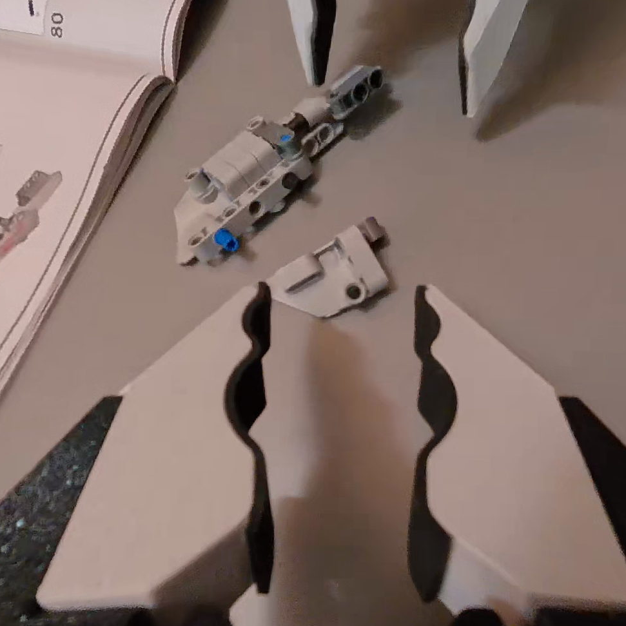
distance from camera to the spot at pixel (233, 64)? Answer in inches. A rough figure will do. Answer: Estimated at 9in.
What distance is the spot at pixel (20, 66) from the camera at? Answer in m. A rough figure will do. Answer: Depth: 0.25m.
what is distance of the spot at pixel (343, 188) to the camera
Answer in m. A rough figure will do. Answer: Around 0.20m.
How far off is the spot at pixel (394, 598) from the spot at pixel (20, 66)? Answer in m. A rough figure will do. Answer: Roughly 0.26m in a straight line.
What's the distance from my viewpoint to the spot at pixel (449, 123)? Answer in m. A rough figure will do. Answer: Close to 0.20m.
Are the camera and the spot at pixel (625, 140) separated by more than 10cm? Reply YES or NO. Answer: YES
